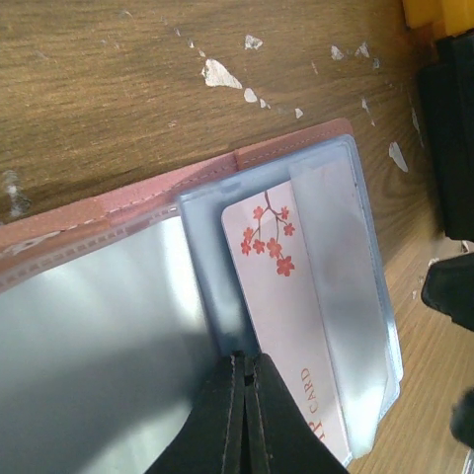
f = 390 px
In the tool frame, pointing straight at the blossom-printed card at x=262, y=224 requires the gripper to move up.
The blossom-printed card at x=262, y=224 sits 1.5 in from the gripper's fingertips.
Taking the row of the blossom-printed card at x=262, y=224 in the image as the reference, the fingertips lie below it.
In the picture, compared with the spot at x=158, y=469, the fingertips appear higher.
